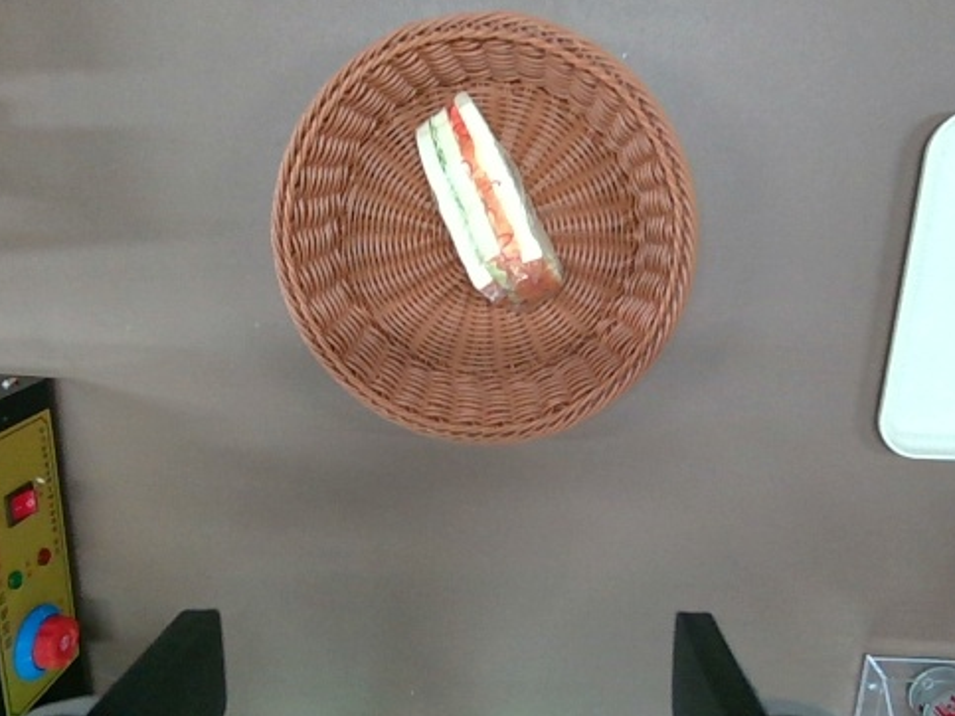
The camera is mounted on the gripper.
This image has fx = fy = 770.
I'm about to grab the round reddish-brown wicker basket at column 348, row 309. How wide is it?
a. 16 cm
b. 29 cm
b
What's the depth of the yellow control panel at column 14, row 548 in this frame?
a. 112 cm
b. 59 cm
b
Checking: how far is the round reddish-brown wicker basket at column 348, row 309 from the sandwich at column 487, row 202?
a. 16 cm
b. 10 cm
a
